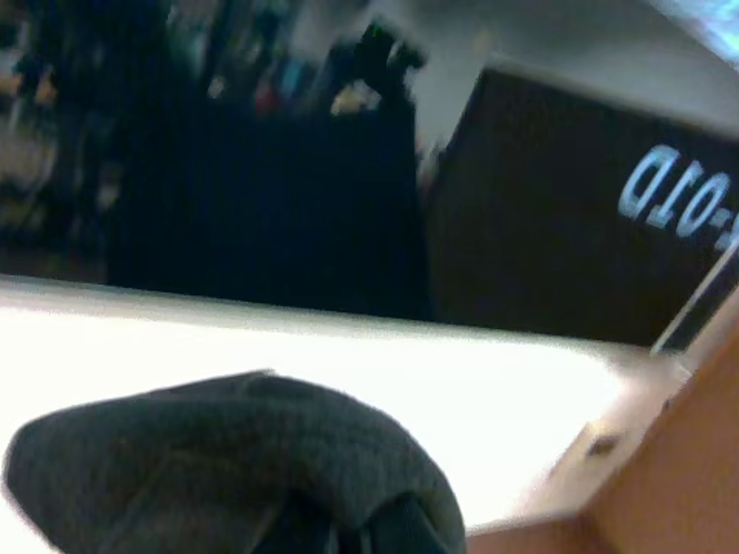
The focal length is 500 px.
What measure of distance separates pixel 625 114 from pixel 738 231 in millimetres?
379

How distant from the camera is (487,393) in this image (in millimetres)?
699

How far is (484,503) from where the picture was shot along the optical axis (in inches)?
34.32

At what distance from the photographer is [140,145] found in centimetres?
40.5

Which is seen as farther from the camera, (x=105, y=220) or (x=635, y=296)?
(x=635, y=296)

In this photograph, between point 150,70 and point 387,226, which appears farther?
point 387,226

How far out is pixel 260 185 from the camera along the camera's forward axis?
463mm

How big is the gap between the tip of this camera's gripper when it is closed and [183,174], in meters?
0.391

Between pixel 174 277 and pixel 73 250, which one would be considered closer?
pixel 73 250

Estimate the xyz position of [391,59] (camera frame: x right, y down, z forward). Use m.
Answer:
(0.020, -0.198, 0.456)

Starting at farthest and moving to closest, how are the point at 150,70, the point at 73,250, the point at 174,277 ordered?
the point at 174,277 > the point at 73,250 > the point at 150,70

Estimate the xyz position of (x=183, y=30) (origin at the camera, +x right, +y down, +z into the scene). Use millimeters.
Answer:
(-142, -189, 376)

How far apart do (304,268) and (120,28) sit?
0.869 ft

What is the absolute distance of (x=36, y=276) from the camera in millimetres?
415

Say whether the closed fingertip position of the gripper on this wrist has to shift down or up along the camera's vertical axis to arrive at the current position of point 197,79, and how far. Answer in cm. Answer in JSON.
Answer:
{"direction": "up", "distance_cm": 19.3}

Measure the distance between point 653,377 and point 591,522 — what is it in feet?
1.252

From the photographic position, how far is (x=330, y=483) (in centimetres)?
7.0

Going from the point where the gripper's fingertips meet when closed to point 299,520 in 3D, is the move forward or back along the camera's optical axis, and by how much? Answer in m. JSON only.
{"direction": "back", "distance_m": 0.034}

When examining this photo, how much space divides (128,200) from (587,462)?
91.2cm

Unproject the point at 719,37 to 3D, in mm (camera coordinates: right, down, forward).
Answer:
(411, -281, 593)

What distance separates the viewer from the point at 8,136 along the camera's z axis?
0.363 metres

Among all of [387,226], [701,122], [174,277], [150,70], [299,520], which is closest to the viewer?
[299,520]

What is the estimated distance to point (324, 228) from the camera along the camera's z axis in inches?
20.18

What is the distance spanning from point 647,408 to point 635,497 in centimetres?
21.9

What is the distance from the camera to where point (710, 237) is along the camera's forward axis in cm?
79.1

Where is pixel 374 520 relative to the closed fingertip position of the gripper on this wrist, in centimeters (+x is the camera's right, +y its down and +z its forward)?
(0.4, -0.4, -3.4)

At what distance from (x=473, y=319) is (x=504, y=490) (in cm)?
39.0
